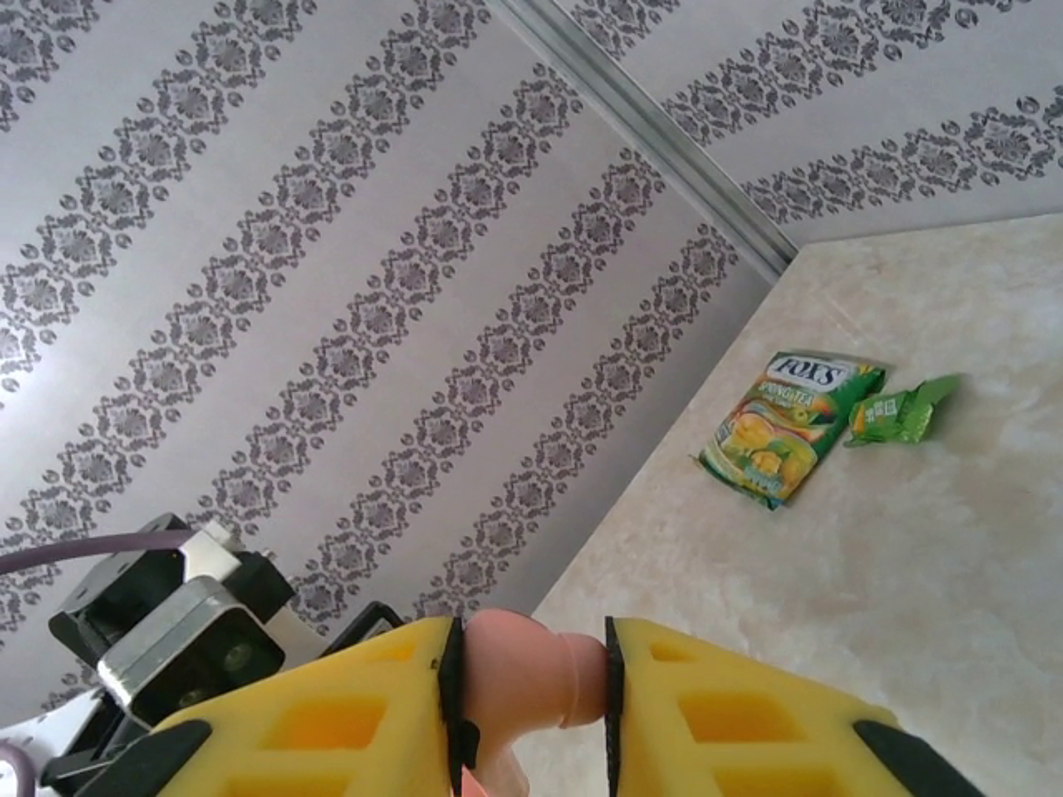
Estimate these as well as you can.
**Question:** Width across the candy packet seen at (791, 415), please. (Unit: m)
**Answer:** 0.149 metres.

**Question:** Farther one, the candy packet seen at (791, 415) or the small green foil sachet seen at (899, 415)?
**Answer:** The candy packet.

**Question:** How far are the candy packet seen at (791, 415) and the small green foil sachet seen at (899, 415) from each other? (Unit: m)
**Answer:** 0.103 metres.

